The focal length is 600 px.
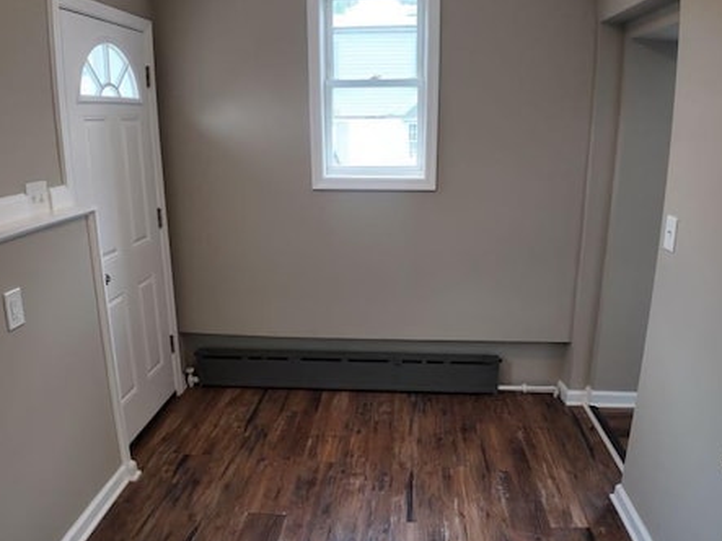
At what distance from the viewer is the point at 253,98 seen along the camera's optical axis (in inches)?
130

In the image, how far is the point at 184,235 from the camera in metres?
3.51

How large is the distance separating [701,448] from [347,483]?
4.85ft

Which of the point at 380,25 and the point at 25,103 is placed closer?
the point at 25,103

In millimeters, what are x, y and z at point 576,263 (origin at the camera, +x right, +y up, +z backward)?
(1217, 41, -3379)

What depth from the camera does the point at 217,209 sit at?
11.4 ft

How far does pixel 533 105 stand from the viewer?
3205 millimetres

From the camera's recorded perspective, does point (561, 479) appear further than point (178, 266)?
No

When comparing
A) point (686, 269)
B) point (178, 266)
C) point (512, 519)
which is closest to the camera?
point (686, 269)

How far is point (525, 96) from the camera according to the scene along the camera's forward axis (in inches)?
126

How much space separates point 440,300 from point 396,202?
0.63 meters

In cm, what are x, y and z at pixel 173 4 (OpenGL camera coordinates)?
(-100, 142, -322)

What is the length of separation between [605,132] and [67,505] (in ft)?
9.92

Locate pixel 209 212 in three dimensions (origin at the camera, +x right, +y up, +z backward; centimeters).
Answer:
(-87, 33, -347)

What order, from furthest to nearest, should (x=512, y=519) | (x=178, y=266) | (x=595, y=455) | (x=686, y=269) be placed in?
(x=178, y=266), (x=595, y=455), (x=512, y=519), (x=686, y=269)

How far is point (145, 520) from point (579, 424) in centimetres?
224

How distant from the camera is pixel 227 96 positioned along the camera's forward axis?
10.9ft

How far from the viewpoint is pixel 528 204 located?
3329 millimetres

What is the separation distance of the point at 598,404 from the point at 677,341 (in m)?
1.49

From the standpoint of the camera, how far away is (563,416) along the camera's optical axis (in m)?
3.35

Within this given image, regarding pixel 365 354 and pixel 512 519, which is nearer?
pixel 512 519

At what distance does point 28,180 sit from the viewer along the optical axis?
86.6 inches

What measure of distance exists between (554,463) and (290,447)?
1.30 metres
